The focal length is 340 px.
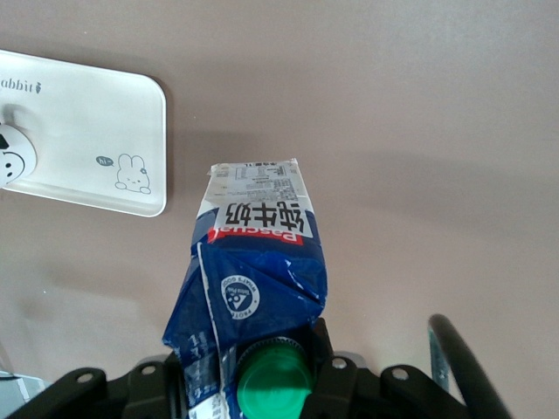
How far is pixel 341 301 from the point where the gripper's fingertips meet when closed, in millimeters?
460

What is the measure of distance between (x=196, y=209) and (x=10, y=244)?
0.387m

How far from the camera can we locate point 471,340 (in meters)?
0.603

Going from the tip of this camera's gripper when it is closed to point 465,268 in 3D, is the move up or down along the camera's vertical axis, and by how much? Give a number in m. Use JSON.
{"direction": "down", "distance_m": 0.032}

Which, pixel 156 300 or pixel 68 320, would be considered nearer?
pixel 156 300

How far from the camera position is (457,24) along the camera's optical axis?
0.389 meters

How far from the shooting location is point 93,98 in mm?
476

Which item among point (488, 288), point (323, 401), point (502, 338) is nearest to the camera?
point (323, 401)

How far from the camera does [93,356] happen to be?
0.760m

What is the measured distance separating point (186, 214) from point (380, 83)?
35.1 centimetres

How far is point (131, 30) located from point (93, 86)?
0.098 meters

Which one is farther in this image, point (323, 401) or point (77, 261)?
point (77, 261)

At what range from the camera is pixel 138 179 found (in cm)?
52.6

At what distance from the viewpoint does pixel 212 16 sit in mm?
416

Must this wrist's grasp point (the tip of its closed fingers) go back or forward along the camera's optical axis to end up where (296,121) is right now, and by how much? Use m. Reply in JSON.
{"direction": "forward", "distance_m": 0.300}

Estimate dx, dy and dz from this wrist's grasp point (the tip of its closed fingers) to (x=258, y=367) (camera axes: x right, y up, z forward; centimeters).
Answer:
(0.2, 0.4, -4.5)

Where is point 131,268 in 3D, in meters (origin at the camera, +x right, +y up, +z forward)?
(-0.278, -0.106, 0.622)

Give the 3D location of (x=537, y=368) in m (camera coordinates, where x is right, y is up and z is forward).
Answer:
(0.469, -0.290, 0.615)

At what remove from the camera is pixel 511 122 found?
43.0 cm

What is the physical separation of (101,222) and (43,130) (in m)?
0.167

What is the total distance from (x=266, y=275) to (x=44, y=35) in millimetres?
519

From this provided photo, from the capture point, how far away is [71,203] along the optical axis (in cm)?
56.9

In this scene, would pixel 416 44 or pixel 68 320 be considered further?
pixel 68 320

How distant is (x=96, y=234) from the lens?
59.5 centimetres

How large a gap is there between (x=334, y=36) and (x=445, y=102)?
16.4 cm

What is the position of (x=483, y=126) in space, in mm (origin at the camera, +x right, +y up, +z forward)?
(263, 110, 436)

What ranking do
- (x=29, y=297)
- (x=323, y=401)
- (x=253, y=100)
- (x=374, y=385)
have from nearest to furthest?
(x=323, y=401) → (x=374, y=385) → (x=253, y=100) → (x=29, y=297)
